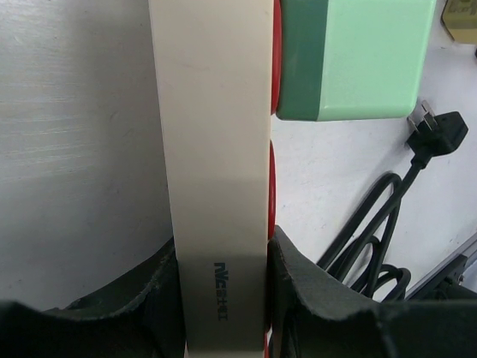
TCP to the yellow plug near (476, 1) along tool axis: 16.3 centimeters
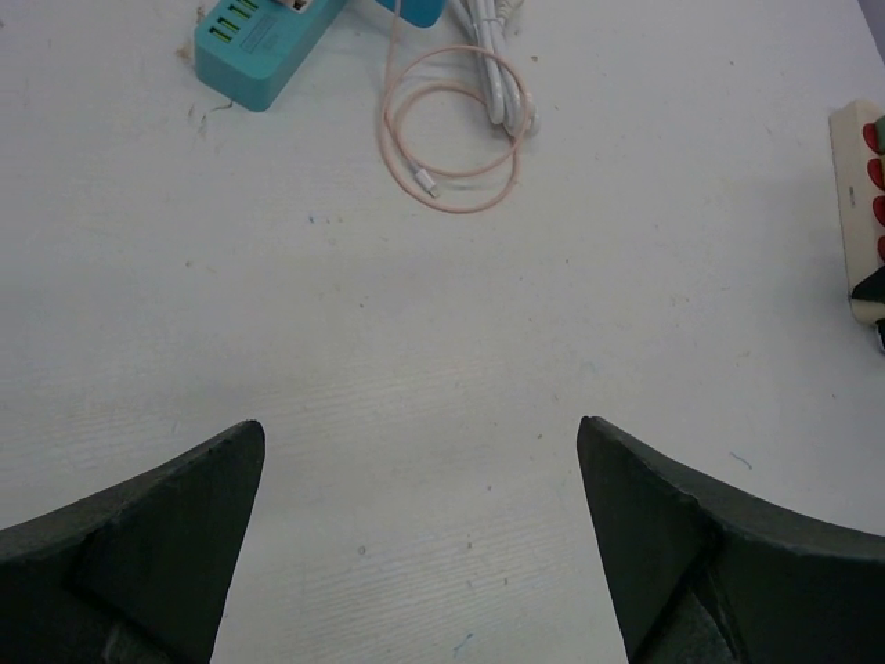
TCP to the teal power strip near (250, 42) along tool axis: 26.8 centimeters
